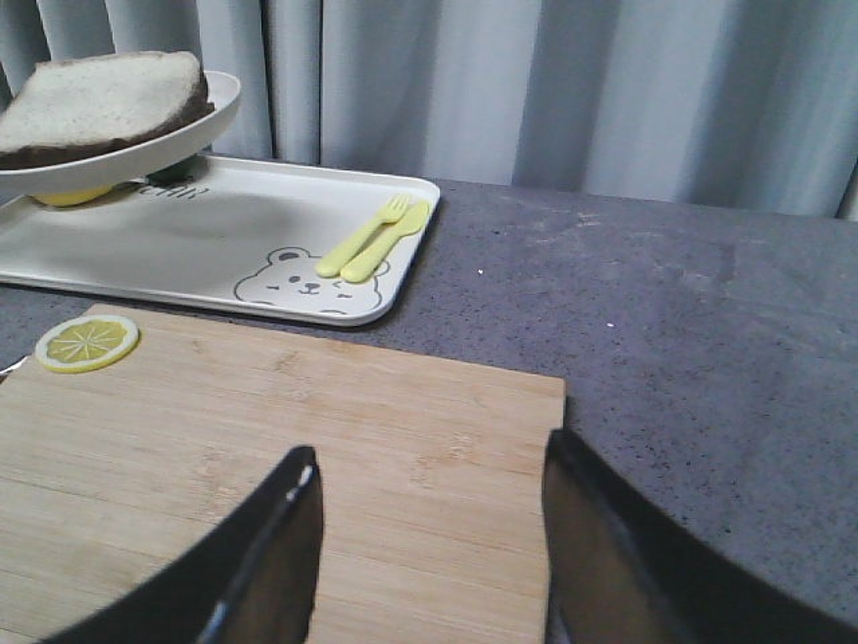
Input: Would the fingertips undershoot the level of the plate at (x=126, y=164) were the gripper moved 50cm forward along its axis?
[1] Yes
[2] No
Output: 2
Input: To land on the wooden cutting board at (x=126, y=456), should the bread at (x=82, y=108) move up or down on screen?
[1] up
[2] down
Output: 2
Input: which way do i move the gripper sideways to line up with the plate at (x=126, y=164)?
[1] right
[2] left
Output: 2
